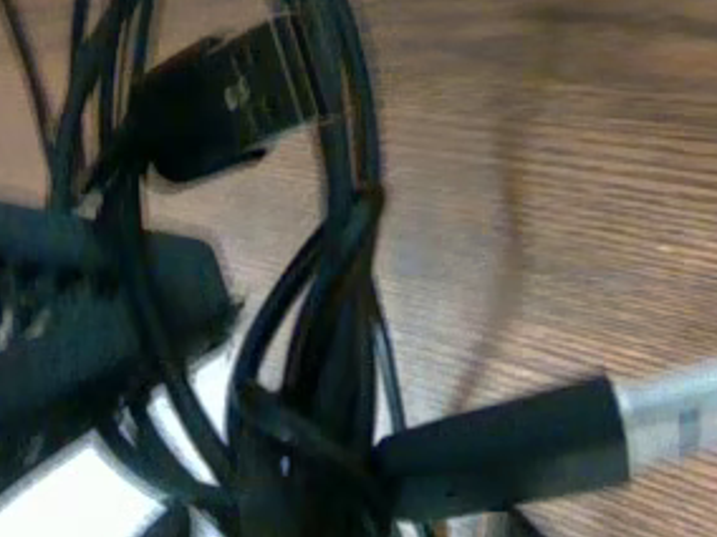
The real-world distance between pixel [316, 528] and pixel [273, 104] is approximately 2.6 inches.
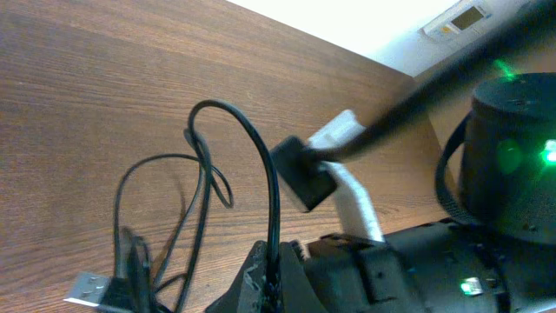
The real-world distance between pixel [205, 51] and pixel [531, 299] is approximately 17.3 inches.
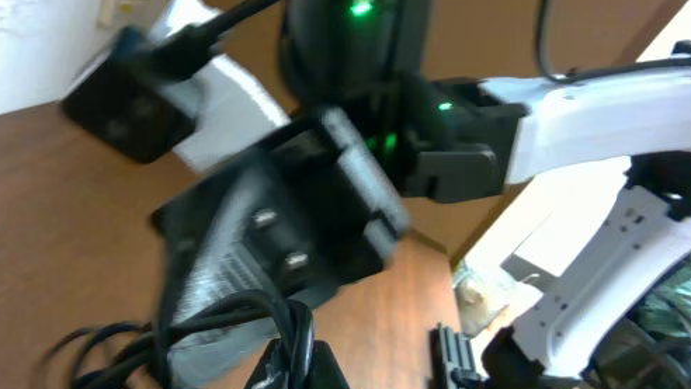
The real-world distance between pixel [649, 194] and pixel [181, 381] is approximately 16.1 inches.
